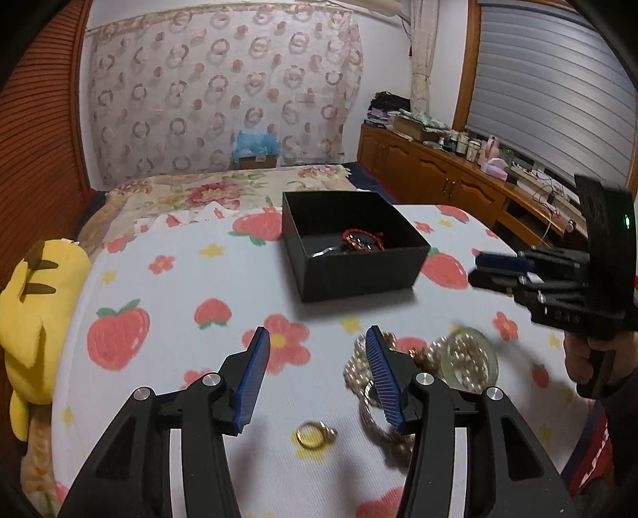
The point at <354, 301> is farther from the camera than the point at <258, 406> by 9 cm.
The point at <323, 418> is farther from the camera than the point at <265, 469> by 3 cm.
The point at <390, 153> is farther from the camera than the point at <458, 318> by 156 cm.
